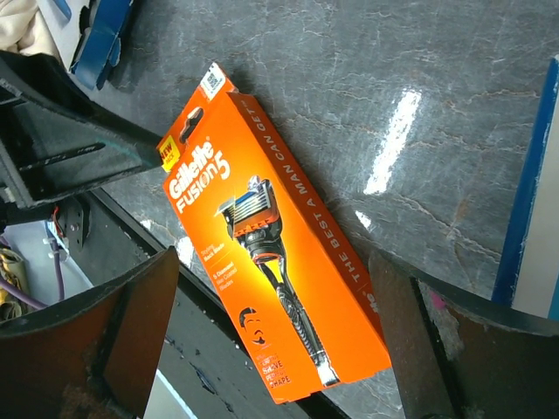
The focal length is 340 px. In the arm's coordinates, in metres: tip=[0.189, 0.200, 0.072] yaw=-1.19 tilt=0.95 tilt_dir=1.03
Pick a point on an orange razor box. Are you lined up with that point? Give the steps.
Orange razor box: at (272, 236)
Where the gripper would land if it went straight down: (322, 240)
Gap right in the image ≈ -0.033 m
Gap up in the image ≈ -0.003 m
Image right, in the arm's axes = (cos(yaw), sin(yaw)) = (cos(-1.19), sin(-1.19)) = (0.372, -0.928)
Image up, in the arm's axes = (-sin(yaw), cos(yaw)) = (0.928, 0.372)
Move = gap right × image right + gap up × image up = -0.033 × (0.372, -0.928) + (-0.003) × (0.928, 0.372) = (-0.015, 0.030) m
New position = tip + move = (0.189, 0.200) + (-0.015, 0.030) = (0.174, 0.230) m
Length of the move = √((-0.015)² + 0.030²) = 0.034 m
Lined up (within 0.02 m)? 0.034 ≥ 0.02, so no
